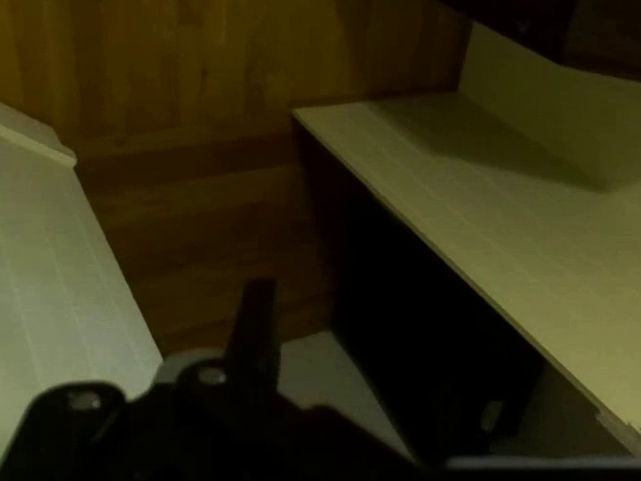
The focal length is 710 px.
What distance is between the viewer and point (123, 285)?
4.016 ft

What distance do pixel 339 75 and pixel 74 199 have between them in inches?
37.29

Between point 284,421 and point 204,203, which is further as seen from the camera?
point 204,203

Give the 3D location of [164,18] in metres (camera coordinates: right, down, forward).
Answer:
(-0.376, -0.538, 1.719)

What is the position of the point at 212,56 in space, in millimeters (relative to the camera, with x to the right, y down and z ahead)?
(-279, -475, 1839)

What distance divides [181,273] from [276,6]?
84.9 cm

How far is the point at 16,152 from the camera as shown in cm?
142.7

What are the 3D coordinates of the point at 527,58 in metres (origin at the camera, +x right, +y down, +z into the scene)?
(0.585, -0.513, 1.984)

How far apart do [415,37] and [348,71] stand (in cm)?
24.2

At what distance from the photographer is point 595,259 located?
1533mm

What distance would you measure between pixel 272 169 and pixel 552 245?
91.1 centimetres

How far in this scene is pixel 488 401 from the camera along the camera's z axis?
1.990 metres

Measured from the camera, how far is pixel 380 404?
8.408 ft

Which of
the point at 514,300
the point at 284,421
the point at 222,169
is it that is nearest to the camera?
the point at 284,421

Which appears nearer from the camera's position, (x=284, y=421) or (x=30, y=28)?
(x=284, y=421)

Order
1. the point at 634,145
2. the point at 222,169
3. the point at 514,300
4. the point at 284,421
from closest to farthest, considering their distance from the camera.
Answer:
the point at 284,421, the point at 514,300, the point at 634,145, the point at 222,169

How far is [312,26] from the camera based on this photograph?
1.939 meters

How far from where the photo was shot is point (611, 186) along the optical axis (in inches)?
69.52

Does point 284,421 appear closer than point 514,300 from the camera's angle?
Yes

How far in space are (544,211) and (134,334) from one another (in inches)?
40.33

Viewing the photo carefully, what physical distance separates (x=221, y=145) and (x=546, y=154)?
0.913 meters

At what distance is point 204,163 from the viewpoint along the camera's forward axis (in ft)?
6.609

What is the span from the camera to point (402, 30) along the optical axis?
2.098 metres
